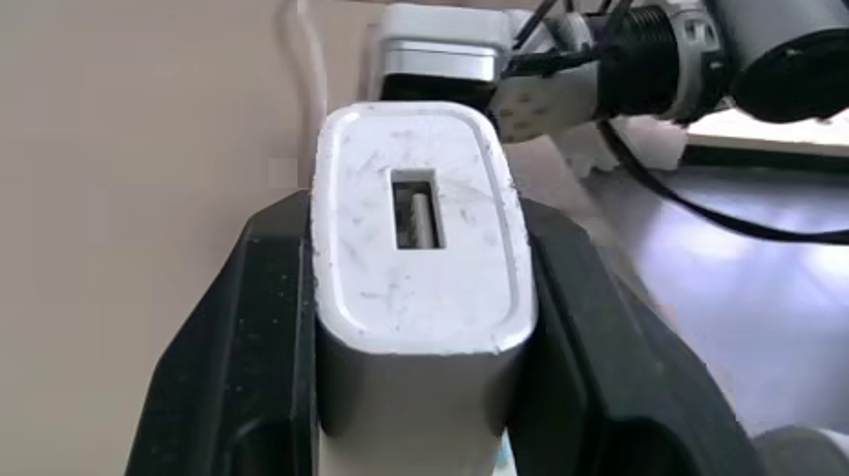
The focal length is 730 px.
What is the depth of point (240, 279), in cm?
7.3
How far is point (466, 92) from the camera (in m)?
0.34
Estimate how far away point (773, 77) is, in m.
0.32
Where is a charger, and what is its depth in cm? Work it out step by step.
Pixel: (422, 323)
Edges: (318, 323), (535, 317)
Span in pixels = √((535 − 318)² + (323 − 317)²) = 217 px
Actual span ≈ 2.1 cm
Depth = focal length × actual span ÷ span in pixels = 730 × 2.1 ÷ 217 = 7.1 cm
